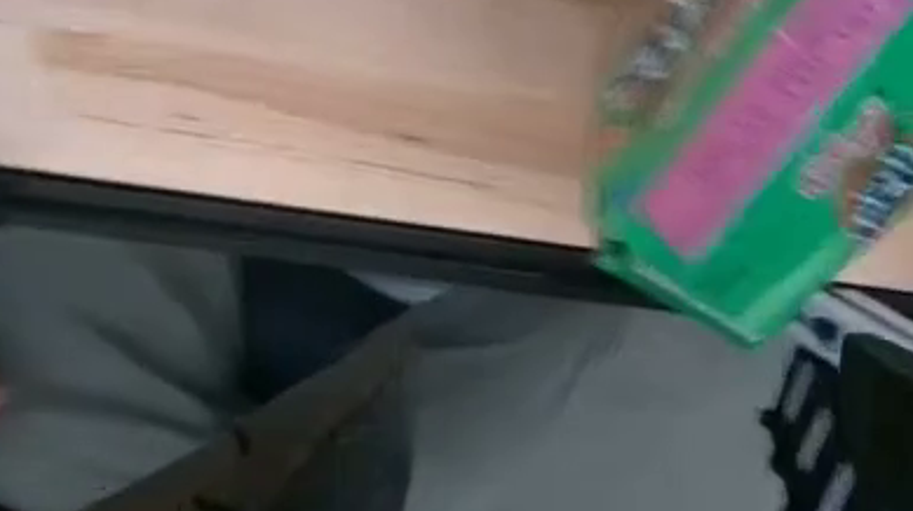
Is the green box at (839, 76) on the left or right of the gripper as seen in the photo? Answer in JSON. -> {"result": "right"}
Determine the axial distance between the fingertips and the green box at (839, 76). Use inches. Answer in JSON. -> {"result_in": 0.7}
